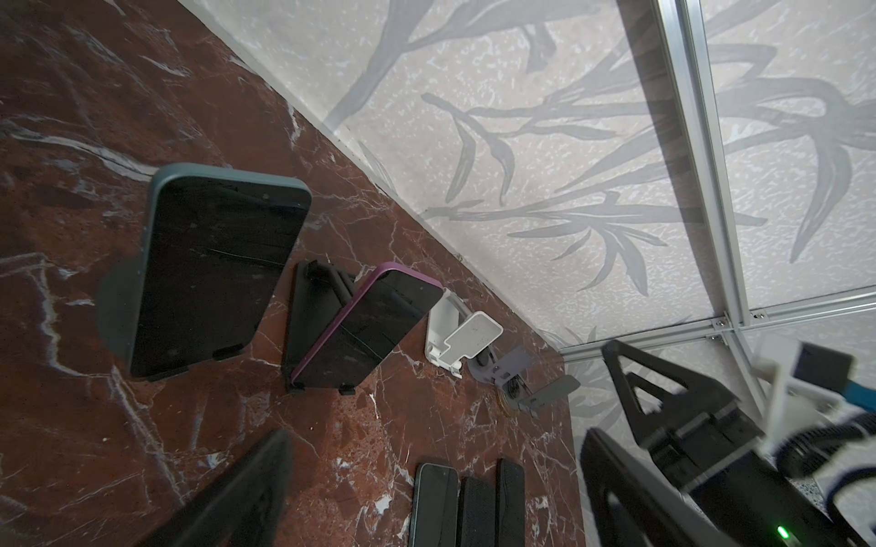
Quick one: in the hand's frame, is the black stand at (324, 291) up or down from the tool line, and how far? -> The up/down offset of the black stand at (324, 291) from the tool axis, in the tool frame, is 8.3 cm down.
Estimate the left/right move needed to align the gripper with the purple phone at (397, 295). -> Roughly 2.9 cm to the left for the purple phone at (397, 295).
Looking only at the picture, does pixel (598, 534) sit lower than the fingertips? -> Yes.
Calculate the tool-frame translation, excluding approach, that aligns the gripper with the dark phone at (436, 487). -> The sideways and vertical offset from the gripper's axis to the dark phone at (436, 487) is 0.3 cm to the right and 29.7 cm down.
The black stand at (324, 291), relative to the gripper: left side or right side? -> Left, judging by the image.
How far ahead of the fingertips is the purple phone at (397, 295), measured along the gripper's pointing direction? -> About 15.1 cm, forward only.
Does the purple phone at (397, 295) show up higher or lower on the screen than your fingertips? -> The purple phone at (397, 295) is higher in the image.
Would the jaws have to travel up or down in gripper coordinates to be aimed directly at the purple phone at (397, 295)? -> In the gripper frame, pointing straight at the purple phone at (397, 295) requires the gripper to move down.
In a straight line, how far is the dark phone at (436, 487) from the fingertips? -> Around 33.8 cm, I'd say.
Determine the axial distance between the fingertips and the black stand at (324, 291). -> Around 23.7 cm forward.
